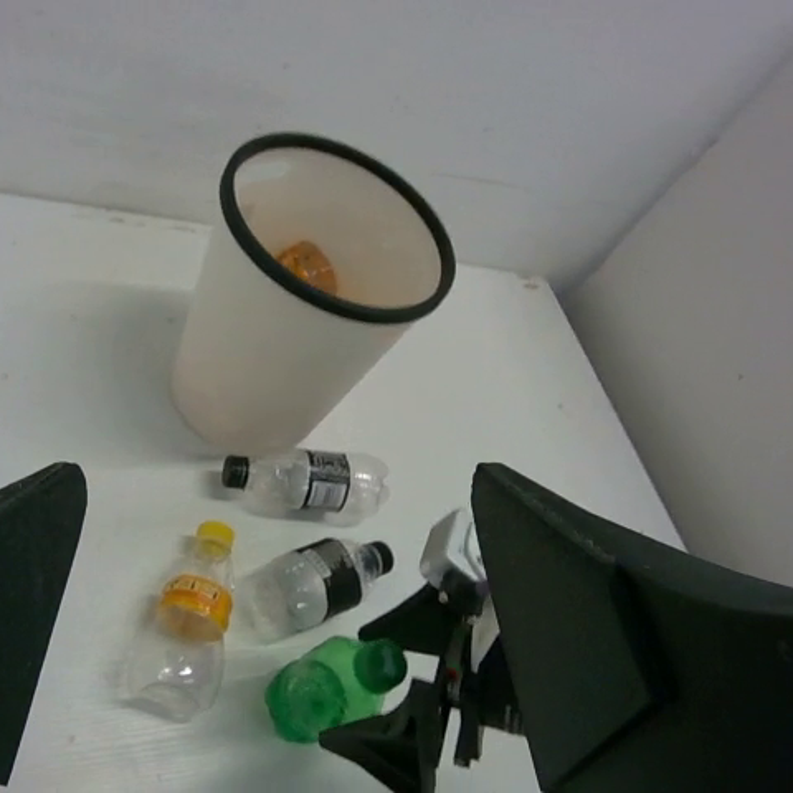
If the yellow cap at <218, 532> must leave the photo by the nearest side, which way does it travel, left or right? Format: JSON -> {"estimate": "left"}
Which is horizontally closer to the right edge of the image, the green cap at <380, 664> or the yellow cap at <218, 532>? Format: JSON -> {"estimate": "the green cap"}
